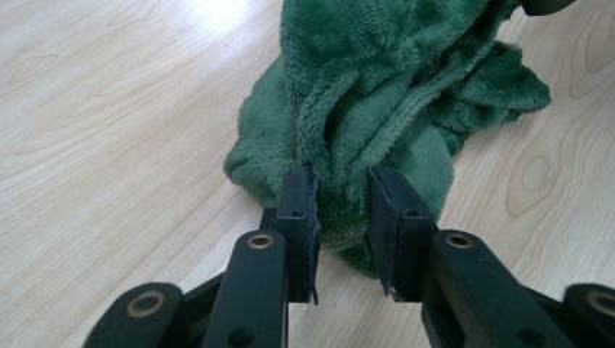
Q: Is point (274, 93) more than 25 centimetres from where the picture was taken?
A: Nope.
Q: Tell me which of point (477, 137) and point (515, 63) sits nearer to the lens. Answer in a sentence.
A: Point (515, 63) sits closer.
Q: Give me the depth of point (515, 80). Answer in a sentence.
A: Its depth is about 15 centimetres.
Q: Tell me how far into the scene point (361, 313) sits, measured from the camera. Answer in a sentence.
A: Its depth is about 14 centimetres.
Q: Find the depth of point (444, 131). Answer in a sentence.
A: I'd estimate 16 centimetres.
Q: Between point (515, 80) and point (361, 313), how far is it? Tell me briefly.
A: Looks like 14 centimetres.
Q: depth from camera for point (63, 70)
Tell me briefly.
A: Roughly 20 centimetres.
